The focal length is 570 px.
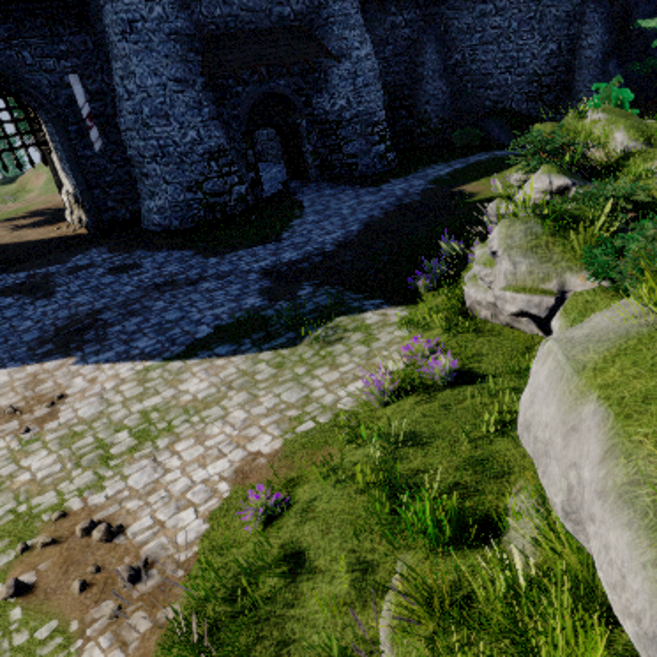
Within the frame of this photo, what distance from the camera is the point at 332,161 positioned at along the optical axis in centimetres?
2705

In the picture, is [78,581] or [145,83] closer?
[78,581]

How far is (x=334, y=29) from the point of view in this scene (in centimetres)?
2509

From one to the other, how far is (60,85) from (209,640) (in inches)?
912

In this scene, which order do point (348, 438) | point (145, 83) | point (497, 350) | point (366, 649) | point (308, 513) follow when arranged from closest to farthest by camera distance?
point (366, 649) < point (308, 513) < point (348, 438) < point (497, 350) < point (145, 83)

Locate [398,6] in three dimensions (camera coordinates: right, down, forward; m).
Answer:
(3.73, -16.33, 28.72)

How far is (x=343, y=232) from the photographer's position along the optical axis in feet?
63.8

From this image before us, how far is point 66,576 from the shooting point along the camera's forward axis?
7722 millimetres

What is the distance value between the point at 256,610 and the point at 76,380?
25.4 ft

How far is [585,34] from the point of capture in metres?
26.3

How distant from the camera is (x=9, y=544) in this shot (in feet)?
27.9

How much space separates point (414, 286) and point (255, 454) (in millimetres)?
7039

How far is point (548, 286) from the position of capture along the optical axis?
859cm

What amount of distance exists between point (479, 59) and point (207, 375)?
2563 centimetres

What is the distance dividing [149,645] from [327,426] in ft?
13.0

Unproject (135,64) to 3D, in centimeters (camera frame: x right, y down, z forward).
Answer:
(-669, -940, 2150)

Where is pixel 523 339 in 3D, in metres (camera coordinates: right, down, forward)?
(3.48, 0.21, 9.59)

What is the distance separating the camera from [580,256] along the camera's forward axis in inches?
339

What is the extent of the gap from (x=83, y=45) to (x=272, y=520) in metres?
22.6

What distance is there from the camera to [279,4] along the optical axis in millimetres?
23995

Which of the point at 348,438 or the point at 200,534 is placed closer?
the point at 200,534

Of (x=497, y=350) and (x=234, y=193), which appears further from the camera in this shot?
(x=234, y=193)

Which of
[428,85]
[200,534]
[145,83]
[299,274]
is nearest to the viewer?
[200,534]
